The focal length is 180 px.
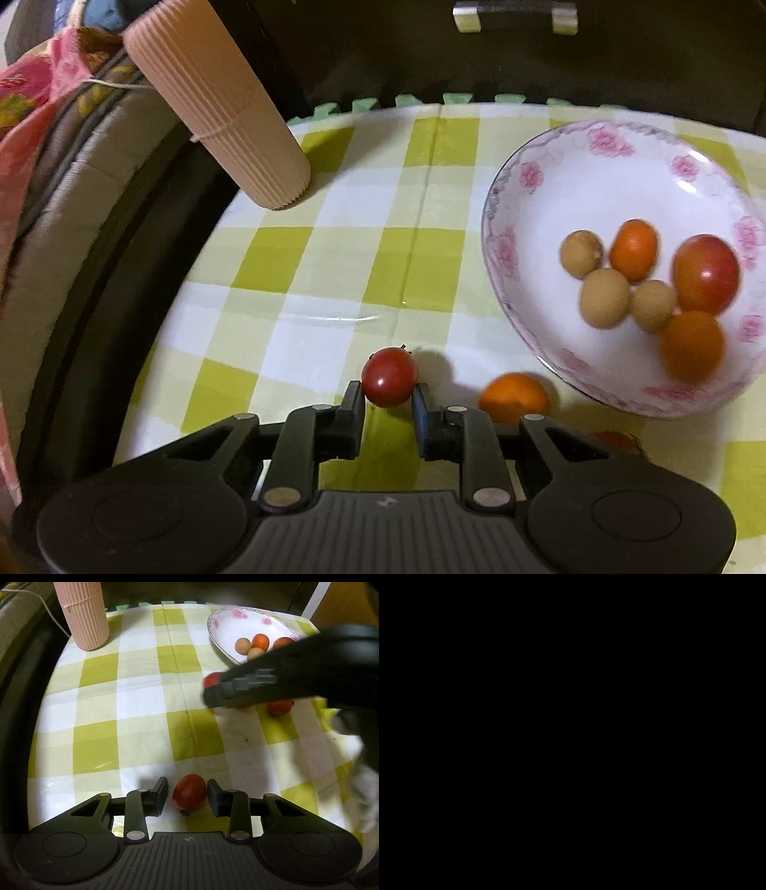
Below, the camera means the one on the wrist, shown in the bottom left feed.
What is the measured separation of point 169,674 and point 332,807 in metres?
0.290

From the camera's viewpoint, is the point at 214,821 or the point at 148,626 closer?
the point at 214,821

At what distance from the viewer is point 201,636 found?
24.5cm

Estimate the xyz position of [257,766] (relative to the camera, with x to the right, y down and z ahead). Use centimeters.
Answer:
(7.5, 2.7, 18.6)

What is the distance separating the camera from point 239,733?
0.645 ft

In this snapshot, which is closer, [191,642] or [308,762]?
[308,762]

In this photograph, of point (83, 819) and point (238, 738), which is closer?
point (83, 819)

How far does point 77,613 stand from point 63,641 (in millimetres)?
114

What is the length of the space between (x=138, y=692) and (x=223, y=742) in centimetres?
11.5

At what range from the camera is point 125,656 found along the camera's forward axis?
21.7 centimetres

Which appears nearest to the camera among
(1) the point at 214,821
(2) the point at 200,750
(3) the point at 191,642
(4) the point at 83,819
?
(4) the point at 83,819

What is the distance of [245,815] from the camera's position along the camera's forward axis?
0.244ft

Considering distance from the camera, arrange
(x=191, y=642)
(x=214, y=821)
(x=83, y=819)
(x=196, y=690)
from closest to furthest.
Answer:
1. (x=83, y=819)
2. (x=214, y=821)
3. (x=196, y=690)
4. (x=191, y=642)

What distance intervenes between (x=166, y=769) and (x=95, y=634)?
212 mm

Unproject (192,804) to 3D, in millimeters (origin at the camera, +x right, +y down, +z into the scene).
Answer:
(2, 51, 140)

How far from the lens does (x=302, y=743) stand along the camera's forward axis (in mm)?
203

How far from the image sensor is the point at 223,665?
228 mm

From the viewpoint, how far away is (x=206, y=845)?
0.182 feet

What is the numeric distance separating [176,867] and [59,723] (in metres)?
0.210

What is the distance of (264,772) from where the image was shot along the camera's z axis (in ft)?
0.605

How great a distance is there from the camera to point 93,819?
0.222 feet

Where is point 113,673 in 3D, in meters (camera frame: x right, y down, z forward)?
(-0.100, -0.089, 0.205)

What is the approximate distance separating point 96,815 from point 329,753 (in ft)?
0.932
